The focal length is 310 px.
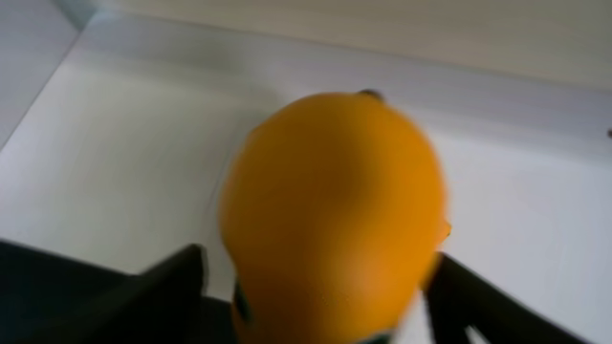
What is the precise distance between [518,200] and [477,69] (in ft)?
0.333

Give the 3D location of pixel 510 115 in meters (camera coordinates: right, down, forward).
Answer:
(0.145, -0.040, 0.211)

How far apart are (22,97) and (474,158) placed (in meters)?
0.321

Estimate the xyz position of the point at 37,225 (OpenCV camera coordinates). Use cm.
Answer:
(-16.5, 3.4, 19.4)

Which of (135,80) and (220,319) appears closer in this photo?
(220,319)

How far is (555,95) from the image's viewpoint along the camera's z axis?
0.216 meters

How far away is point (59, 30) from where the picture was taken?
0.243m

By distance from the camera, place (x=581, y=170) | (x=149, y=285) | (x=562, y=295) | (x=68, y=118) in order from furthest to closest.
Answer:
(x=68, y=118), (x=581, y=170), (x=562, y=295), (x=149, y=285)

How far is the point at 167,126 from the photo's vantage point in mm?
218

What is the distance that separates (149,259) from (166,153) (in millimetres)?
70

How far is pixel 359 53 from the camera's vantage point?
237mm

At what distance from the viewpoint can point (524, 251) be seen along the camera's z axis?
0.175 metres

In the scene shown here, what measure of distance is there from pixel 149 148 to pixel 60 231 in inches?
2.89

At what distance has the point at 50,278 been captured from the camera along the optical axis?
0.590ft

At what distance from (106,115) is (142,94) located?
3.0cm

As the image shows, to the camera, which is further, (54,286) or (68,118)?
(68,118)

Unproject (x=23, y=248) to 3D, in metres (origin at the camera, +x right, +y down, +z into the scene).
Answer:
(-0.169, 0.047, 0.188)

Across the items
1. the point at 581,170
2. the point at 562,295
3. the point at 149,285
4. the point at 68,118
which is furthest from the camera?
the point at 68,118

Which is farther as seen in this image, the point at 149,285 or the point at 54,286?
the point at 54,286

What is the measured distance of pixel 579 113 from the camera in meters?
0.210

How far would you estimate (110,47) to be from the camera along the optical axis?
0.818ft

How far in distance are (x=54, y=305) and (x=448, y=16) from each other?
293mm

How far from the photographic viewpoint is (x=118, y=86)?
233 mm
